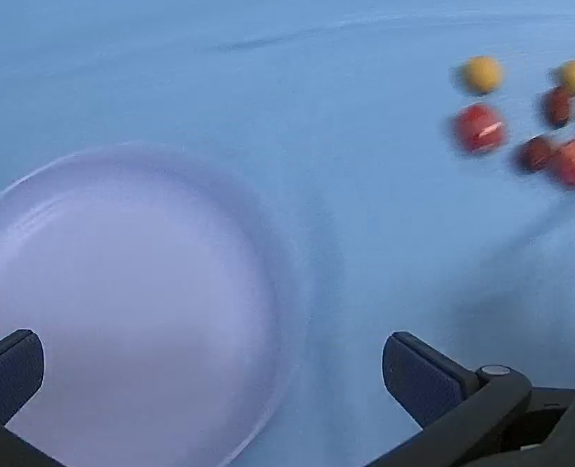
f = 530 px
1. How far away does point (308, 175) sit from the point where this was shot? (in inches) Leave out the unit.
13.1
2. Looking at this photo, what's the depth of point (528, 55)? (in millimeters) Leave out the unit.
394
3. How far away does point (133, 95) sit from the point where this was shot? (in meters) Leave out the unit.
0.357
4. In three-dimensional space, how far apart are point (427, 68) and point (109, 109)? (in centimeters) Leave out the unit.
24.1
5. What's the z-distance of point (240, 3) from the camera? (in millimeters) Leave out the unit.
403
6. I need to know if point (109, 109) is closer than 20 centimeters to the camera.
no
